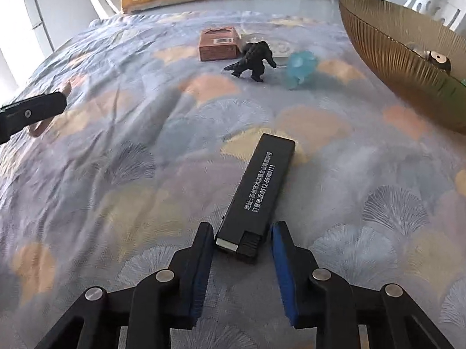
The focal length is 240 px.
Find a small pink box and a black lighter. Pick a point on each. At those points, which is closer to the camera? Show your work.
Small pink box: pixel (219, 44), depth ≈ 22.6 cm
Black lighter: pixel (258, 196), depth ≈ 12.8 cm
Depths: 12.8 < 22.6
Closer to the camera: black lighter
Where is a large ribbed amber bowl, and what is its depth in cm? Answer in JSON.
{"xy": [394, 56], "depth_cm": 13.9}
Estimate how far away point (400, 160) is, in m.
0.154
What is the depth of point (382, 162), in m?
0.153
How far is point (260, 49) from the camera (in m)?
0.192
